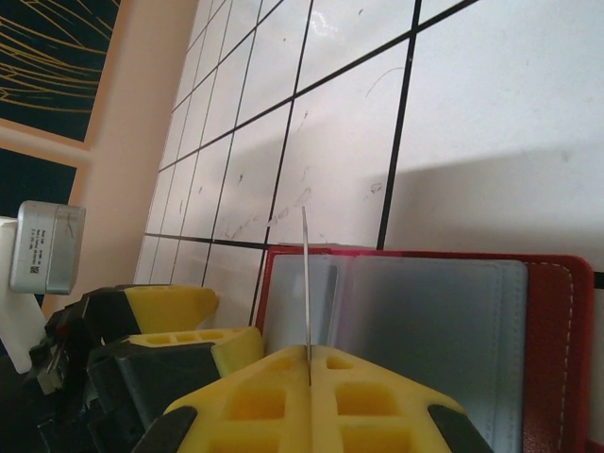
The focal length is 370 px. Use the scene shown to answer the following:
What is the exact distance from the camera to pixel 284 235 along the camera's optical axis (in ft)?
0.71

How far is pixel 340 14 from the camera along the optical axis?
21.7 centimetres

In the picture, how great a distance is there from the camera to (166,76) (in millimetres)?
655

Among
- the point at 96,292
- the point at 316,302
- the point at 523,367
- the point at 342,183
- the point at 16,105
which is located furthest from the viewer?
the point at 16,105

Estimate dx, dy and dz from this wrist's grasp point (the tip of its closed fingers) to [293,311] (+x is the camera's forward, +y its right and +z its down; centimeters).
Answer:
(8.0, -0.6, 0.3)

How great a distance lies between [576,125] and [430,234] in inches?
2.06

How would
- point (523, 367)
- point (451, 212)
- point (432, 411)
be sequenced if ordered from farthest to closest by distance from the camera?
point (451, 212), point (523, 367), point (432, 411)

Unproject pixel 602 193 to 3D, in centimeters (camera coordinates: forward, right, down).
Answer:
(9.1, 7.4, -0.9)

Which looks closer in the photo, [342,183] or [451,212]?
[451,212]

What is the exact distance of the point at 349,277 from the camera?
15.2 centimetres

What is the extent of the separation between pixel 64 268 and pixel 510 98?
0.19m

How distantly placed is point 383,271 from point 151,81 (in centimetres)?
64.5

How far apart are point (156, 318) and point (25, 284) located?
0.10m

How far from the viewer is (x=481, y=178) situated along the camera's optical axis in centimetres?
12.0

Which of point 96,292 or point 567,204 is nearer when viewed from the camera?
point 567,204

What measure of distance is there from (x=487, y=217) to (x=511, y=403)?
0.05 metres

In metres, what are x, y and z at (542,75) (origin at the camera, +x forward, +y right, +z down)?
(0.110, 0.072, -0.046)

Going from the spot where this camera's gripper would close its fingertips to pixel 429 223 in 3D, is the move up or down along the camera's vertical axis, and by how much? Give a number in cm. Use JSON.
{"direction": "up", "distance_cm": 3.7}

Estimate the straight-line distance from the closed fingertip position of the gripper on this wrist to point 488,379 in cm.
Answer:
5.1

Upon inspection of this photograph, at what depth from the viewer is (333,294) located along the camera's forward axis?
15.6 cm

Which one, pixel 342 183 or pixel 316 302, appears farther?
pixel 342 183

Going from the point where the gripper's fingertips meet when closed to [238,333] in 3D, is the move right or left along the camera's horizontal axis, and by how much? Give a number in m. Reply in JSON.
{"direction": "left", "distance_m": 0.032}

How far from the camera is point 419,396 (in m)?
0.07

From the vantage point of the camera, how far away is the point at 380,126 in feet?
0.55

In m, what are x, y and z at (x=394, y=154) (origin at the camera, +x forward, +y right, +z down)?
(0.155, 0.039, -0.032)

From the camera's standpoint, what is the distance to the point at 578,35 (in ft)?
0.34

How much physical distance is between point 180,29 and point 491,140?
2.301 ft
